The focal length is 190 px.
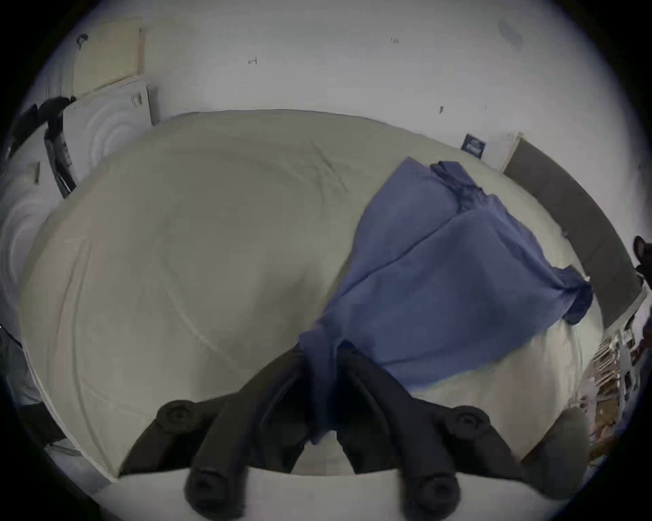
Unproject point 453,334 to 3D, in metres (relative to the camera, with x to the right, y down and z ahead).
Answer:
(0.111, 0.064, 0.138)

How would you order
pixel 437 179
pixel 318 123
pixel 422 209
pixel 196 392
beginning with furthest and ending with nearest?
pixel 318 123, pixel 437 179, pixel 422 209, pixel 196 392

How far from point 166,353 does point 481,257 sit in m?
0.33

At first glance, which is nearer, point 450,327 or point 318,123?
point 450,327

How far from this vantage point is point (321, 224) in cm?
19.5

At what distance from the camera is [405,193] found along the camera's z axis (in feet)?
0.83

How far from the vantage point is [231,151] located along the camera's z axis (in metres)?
0.29

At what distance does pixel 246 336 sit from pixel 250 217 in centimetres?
12.1

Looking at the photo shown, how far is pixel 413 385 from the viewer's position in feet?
0.36

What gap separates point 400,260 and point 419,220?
76 millimetres

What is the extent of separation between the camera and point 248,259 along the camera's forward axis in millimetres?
156

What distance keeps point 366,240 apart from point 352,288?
5.8cm

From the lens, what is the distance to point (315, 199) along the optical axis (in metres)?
0.22

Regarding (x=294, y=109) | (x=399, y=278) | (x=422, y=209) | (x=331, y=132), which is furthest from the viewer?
(x=294, y=109)

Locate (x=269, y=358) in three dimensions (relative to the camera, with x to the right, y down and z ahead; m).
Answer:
(-0.037, 0.064, 0.113)

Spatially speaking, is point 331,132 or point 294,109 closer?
point 331,132

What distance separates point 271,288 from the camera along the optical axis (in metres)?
0.14

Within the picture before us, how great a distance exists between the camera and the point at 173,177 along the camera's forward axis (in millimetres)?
226

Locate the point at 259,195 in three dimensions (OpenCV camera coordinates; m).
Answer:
(-0.079, -0.077, 0.211)

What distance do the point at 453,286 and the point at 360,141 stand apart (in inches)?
15.96

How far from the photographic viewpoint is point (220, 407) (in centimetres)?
4.9

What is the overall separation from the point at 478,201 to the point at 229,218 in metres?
0.38

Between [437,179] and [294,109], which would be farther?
[294,109]
